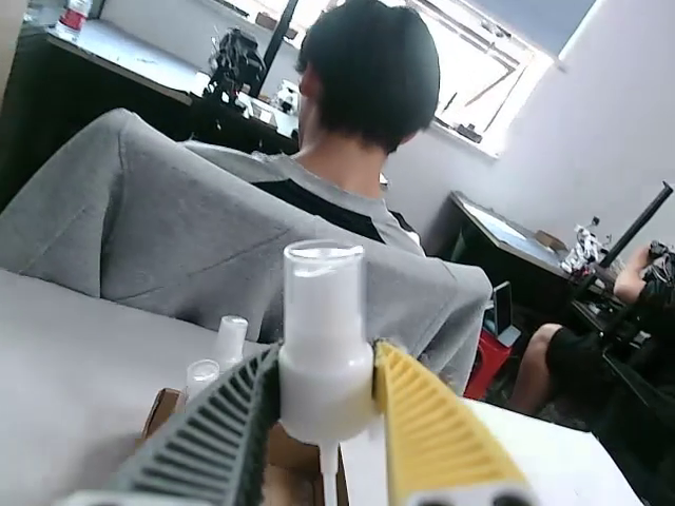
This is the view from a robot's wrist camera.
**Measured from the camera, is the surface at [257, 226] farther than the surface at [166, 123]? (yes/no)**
no

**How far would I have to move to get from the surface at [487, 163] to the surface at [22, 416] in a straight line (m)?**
About 2.5 metres, straight-line.

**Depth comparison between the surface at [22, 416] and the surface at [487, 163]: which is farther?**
The surface at [487, 163], I'd say.

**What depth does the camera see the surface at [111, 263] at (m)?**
It's roughly 0.5 metres from the lens.

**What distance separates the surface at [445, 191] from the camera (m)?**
I'd say 2.6 metres.

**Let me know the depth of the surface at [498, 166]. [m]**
The camera is 2.5 metres from the surface at [498, 166].

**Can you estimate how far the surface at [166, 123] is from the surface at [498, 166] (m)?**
Straight line: 1.8 metres.

